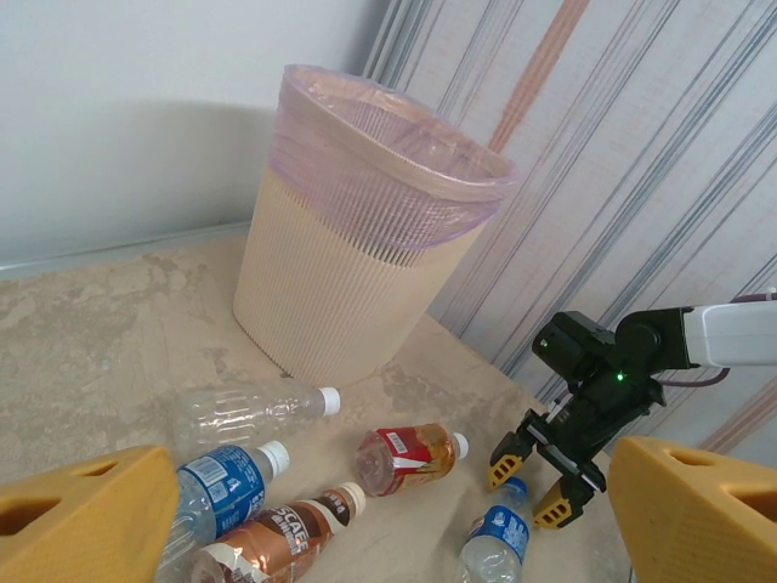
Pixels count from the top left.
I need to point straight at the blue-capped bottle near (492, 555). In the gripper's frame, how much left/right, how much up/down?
Move 9.6 cm right and 33.2 cm down.
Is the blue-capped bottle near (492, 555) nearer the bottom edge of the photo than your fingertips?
Yes.
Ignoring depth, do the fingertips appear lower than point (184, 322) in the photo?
Yes.
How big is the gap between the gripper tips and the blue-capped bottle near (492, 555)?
About 40.3 cm straight-line.
